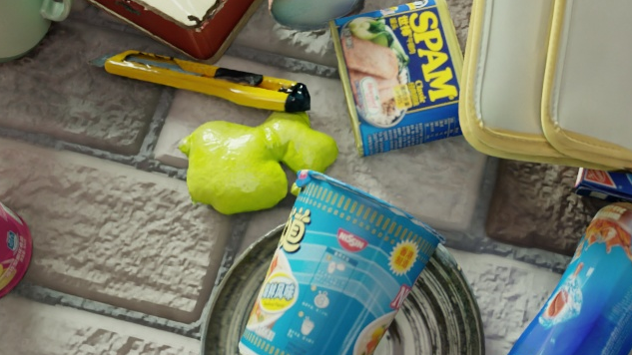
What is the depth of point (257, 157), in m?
0.61
